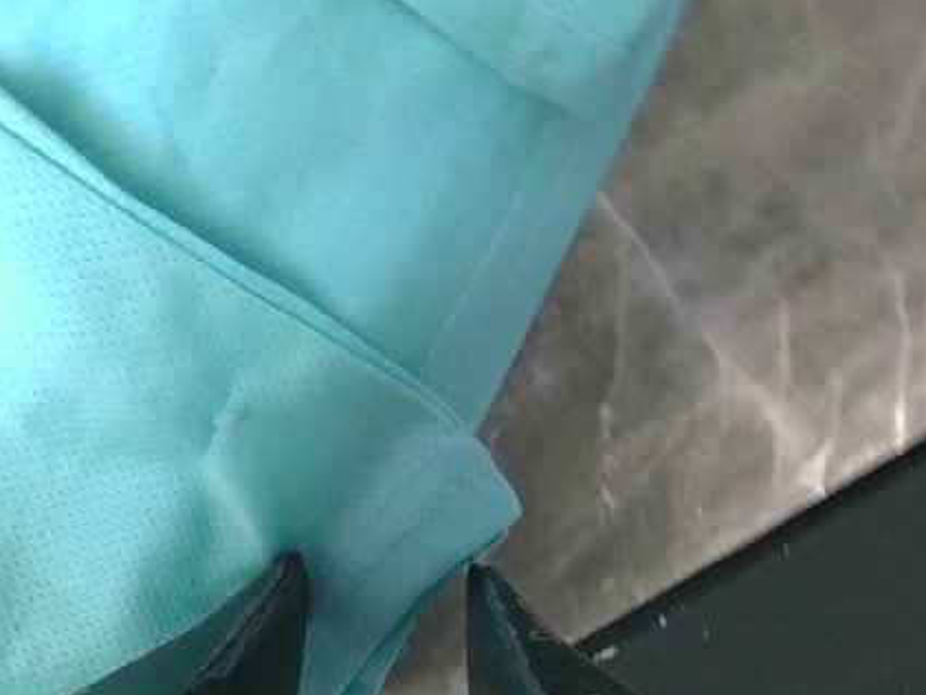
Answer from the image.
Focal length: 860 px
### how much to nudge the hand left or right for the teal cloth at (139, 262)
0.035 m left

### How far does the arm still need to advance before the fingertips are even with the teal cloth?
about 0.022 m

